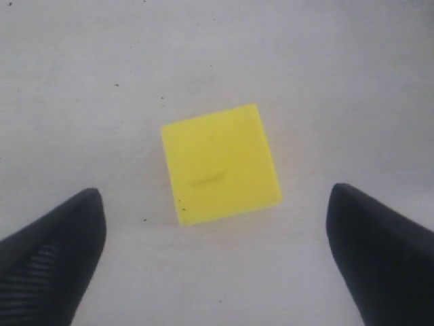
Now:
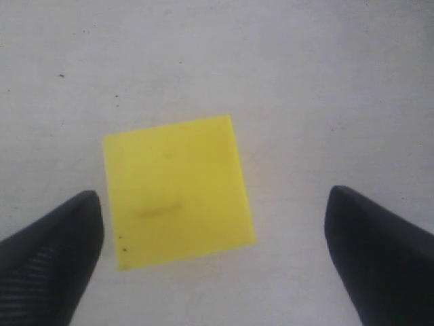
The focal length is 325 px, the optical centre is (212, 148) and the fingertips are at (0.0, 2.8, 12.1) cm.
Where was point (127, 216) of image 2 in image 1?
[183, 185]
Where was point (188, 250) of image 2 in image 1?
[231, 208]
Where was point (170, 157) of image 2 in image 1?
[213, 140]
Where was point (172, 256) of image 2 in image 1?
[219, 213]
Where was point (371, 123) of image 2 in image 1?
[379, 105]
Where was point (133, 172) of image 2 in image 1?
[186, 153]
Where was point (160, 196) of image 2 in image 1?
[207, 170]
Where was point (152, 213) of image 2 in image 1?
[202, 182]
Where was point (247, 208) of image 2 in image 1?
[274, 176]
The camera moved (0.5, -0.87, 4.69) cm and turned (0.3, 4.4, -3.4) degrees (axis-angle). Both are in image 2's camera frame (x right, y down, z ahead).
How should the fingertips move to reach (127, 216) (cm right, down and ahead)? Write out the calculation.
In image 1: (183, 185)
Lens distortion: small
With the camera's turn undone = (183, 185) rotated by (-0.3, -4.4, 3.4) degrees = (155, 185)
Disparity in y = 185 - 216 = -31 px
Pixels from centre = 185 - 148 = 37 px
Depth = (focal length × move down - pixels from centre × move ahead) / disparity = (325 × (-0.87) - 37 × 4.69) / (-31) = (-282.75 - 173.53) / (-31) = -456.28 / (-31) = 14.7 cm
Right of the camera = (x - centre x) × depth / focal length = (127 - 212) × 14.7 / 325 = -3.8 cm
Down from the camera = (y - centre y) × depth / focal length = (216 - 148) × 14.7 / 325 = 3.1 cm
Offset = (right, down, depth) - fingertips = (-3.8, 3.1, 14.7) - (0.0, 2.8, 12.1) = (-3.8, 0.3, 2.6) cm
Is that point where the fingertips would close? no
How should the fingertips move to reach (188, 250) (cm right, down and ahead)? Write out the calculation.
In image 1: (231, 208)
Lens distortion: small
With the camera's turn undone = (231, 208) rotated by (-0.3, -4.4, 3.4) degrees = (202, 210)
Disparity in y = 210 - 250 = -40 px
Pixels from centre = 210 - 148 = 62 px
Depth = (focal length × move down - pixels from centre × move ahead) / disparity = (325 × (-0.87) - 62 × 4.69) / (-40) = (-282.75 - 290.78) / (-40) = -573.53 / (-40) = 14.3 cm
Right of the camera = (x - centre x) × depth / focal length = (188 - 212) × 14.3 / 325 = -1.1 cm
Down from the camera = (y - centre y) × depth / focal length = (250 - 148) × 14.3 / 325 = 4.5 cm
Offset = (right, down, depth) - fingertips = (-1.1, 4.5, 14.3) - (0.0, 2.8, 12.1) = (-1.1, 1.7, 2.2) cm
Is that point where the fingertips would close? no
